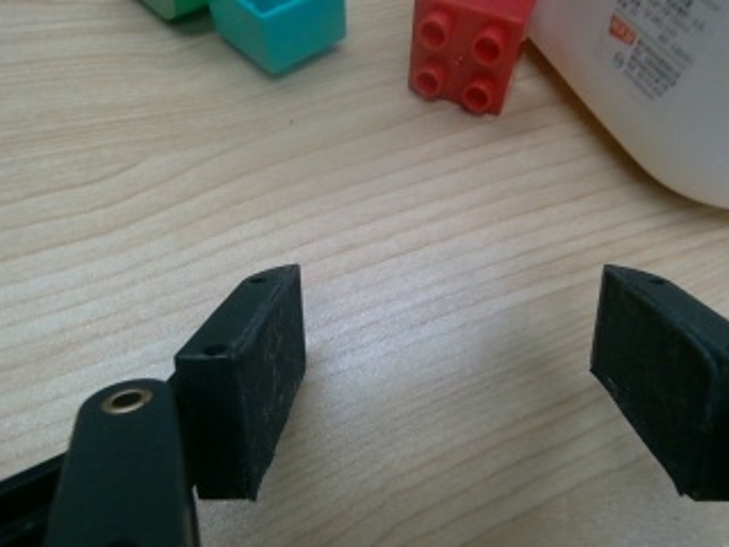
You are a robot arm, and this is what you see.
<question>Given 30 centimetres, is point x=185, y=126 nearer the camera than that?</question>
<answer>yes</answer>
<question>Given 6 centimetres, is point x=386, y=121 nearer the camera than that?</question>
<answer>no</answer>
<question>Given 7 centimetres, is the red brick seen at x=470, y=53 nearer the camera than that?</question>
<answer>no</answer>
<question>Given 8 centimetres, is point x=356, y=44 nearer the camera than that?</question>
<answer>no</answer>
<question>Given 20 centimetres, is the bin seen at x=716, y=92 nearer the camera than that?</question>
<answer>yes</answer>
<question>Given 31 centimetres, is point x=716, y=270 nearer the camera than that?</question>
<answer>yes</answer>
